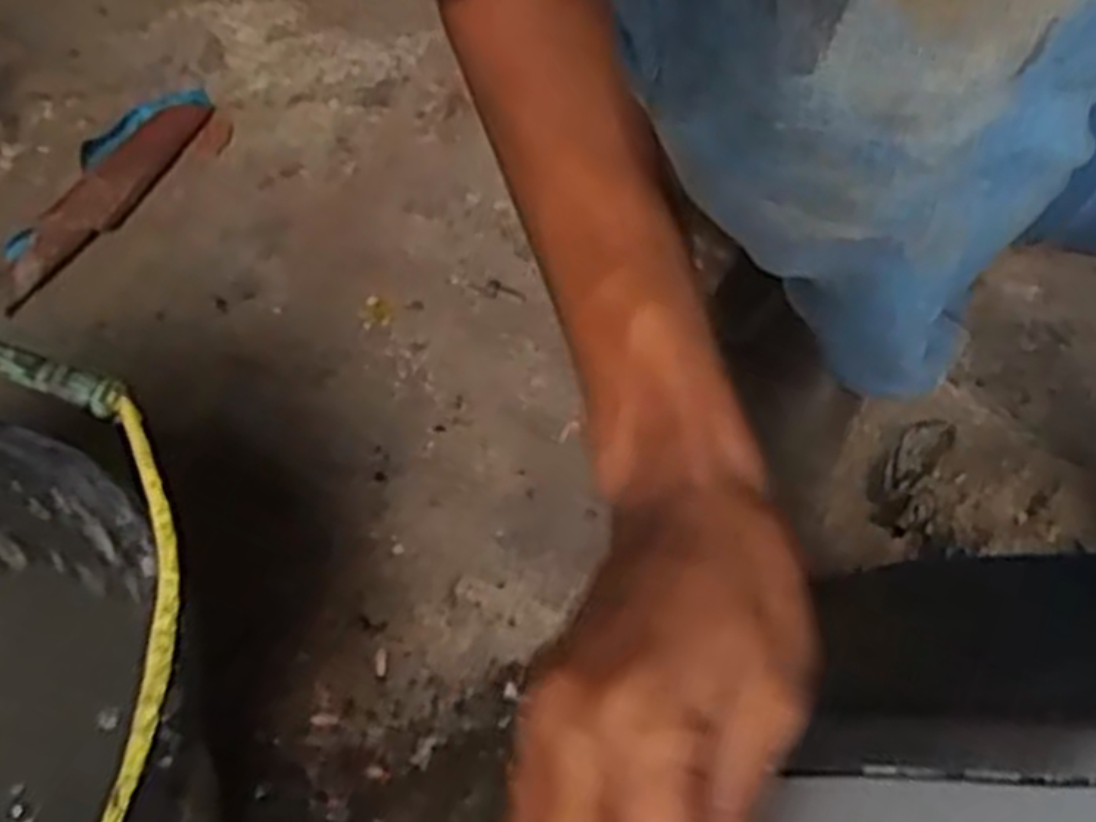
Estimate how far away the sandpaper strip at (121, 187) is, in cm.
76.3
